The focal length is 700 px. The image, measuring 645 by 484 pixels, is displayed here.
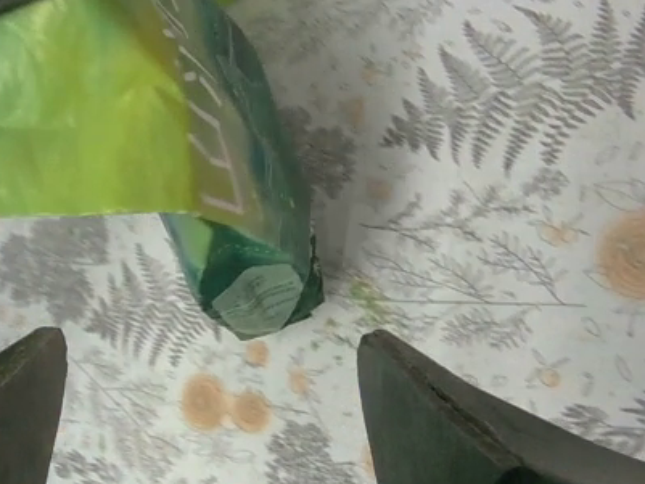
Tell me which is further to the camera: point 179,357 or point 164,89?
point 179,357

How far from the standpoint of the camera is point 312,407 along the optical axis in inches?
17.59

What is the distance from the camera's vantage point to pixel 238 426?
0.47 meters

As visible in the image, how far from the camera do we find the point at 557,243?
1.299 feet

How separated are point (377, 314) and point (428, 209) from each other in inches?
2.77

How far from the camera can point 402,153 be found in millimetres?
447

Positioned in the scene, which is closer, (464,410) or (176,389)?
(464,410)

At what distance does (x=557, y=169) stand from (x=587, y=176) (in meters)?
0.02

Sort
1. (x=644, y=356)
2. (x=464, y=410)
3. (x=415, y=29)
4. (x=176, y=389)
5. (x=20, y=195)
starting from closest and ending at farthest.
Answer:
(x=464, y=410)
(x=20, y=195)
(x=644, y=356)
(x=415, y=29)
(x=176, y=389)

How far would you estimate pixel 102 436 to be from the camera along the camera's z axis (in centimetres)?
52.8

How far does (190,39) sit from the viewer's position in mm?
265

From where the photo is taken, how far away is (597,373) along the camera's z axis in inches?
14.78

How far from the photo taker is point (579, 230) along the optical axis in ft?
1.28

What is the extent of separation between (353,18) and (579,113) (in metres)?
0.16

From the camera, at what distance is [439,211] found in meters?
0.43

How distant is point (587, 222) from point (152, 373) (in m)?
0.31

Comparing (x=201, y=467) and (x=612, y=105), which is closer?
(x=612, y=105)

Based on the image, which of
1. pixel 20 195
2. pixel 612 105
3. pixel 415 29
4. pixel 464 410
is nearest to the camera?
pixel 464 410

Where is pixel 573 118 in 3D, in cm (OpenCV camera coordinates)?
(13.3, -6.7, 40.4)

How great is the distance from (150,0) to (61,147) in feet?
0.23

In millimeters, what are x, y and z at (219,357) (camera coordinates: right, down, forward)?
(-74, 82, 487)

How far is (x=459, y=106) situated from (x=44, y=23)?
281 mm

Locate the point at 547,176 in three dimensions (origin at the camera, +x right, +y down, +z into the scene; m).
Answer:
(0.121, -0.036, 0.405)
